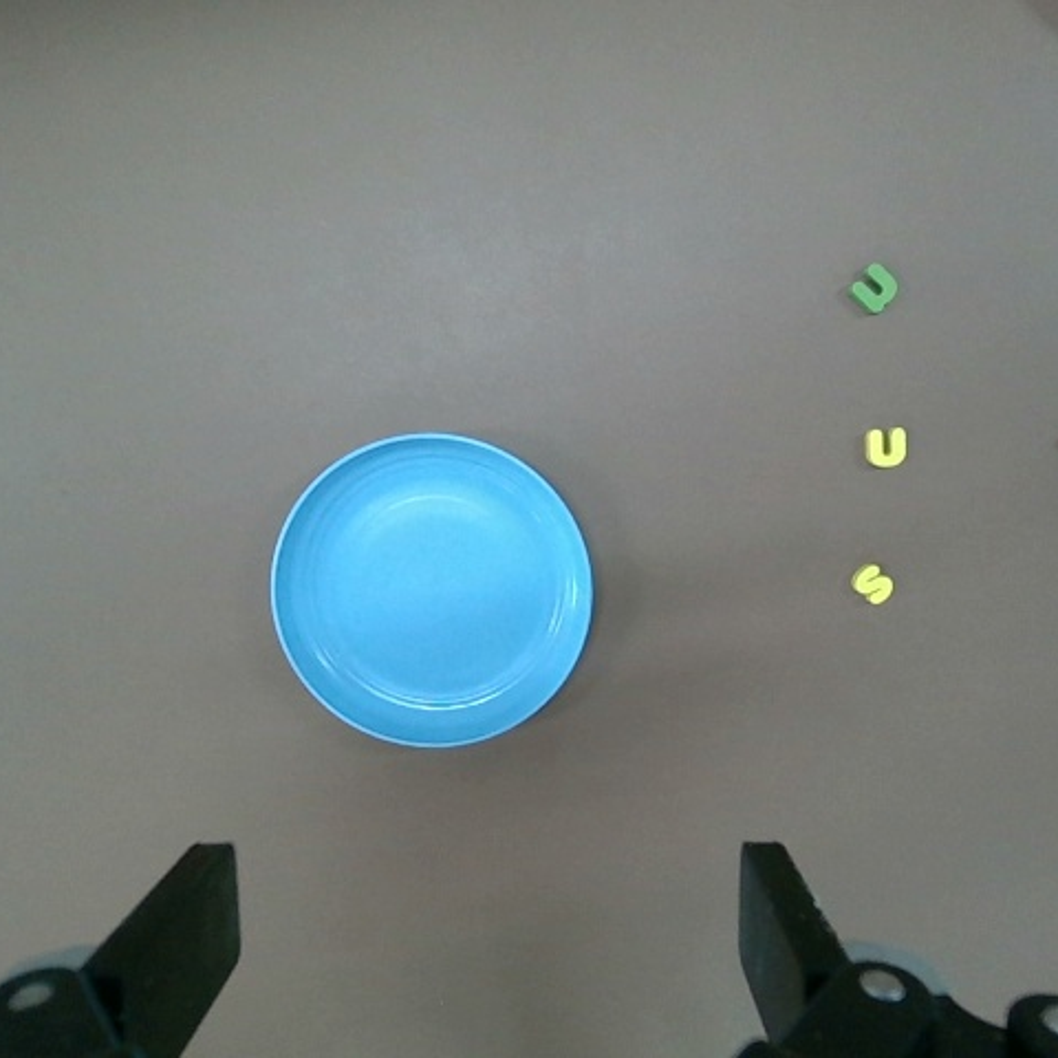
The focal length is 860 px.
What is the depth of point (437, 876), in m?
0.580
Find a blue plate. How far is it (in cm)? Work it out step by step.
Pixel: (433, 567)
Opposite edges: (274, 590), (591, 590)
Size in the image = 591 - 274 = 317 px
Actual size ≈ 19.6 cm
Depth = focal length · actual size / size in the image = 860 · 19.6 / 317 = 53.2 cm
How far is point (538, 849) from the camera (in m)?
0.578
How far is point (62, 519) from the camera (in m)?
0.540
